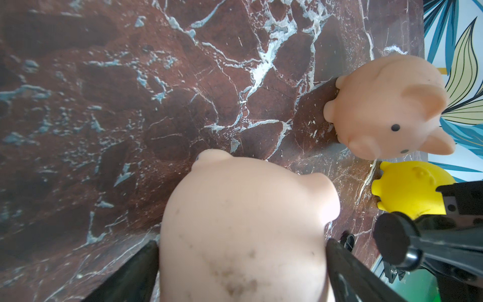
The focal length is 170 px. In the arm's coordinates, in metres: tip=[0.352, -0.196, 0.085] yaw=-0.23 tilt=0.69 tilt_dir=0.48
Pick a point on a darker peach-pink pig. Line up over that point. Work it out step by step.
Darker peach-pink pig: pixel (387, 109)
Spot straight below the gripper: (241, 246)
Error right in the picture ≈ 0.167 m
Error up in the picture ≈ 0.085 m
Picture right, in the arm's axes = (cos(yaw), sin(yaw)) = (cos(-0.23), sin(-0.23)) = (0.974, -0.228)
Picture up, in the arm's axes = (-sin(yaw), cos(yaw)) = (0.228, 0.974)
Move = error right * picture right + error up * picture up = 0.167 * (0.974, -0.228) + 0.085 * (0.228, 0.974) = (0.182, 0.045) m
Goal = tip + move = (0.352, -0.196) + (0.182, 0.045) = (0.534, -0.151) m
Distance to move = sqrt(0.182^2 + 0.045^2) = 0.187 m
Lined up before moving (within 0.02 m)? 0.187 >= 0.02, so no
